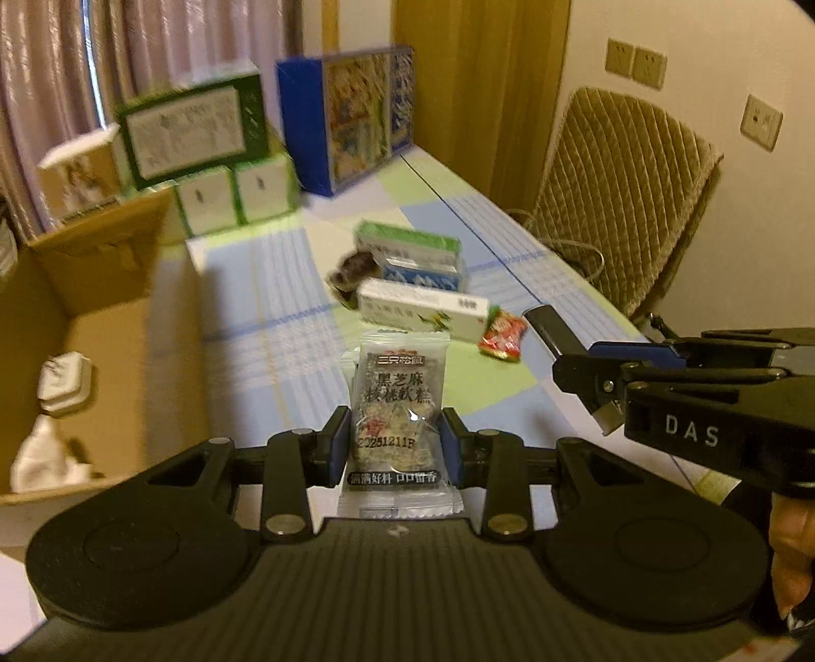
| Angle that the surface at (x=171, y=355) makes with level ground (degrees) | 88 |
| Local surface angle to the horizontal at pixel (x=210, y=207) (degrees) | 90 |
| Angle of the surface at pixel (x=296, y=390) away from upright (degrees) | 90 |
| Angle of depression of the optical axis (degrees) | 47 |
